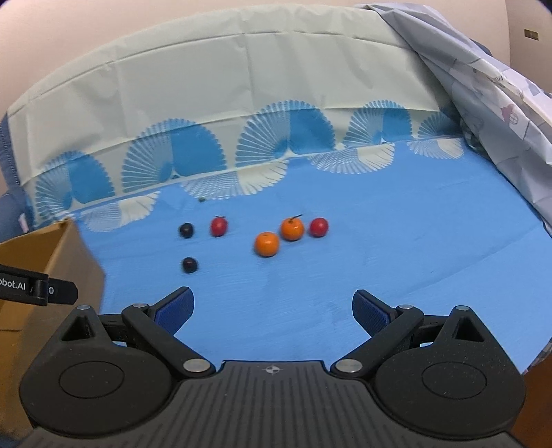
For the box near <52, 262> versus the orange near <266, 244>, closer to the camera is the box.
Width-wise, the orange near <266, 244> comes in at 4 centimeters.
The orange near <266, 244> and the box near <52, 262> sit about 31 centimeters from each other.
